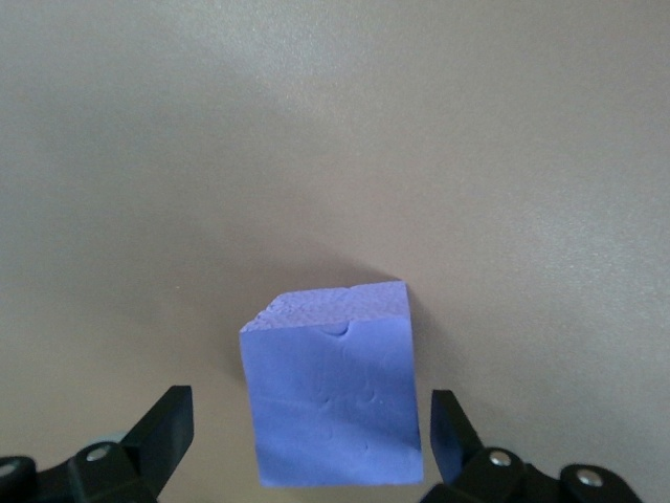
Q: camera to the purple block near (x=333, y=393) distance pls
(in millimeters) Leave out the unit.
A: 136
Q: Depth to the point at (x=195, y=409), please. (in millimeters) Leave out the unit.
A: 212
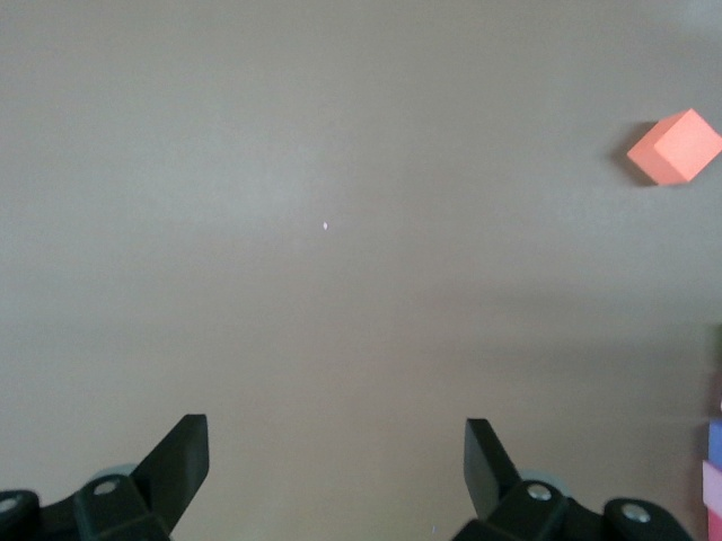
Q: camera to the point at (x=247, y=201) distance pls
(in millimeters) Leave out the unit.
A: 617
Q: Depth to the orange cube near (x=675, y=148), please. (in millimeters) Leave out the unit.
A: 518
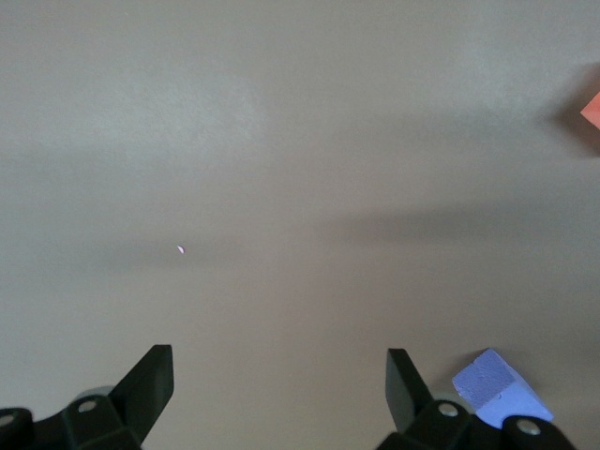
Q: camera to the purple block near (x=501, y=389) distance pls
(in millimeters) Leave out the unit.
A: 361
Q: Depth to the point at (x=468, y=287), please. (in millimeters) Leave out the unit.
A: 391
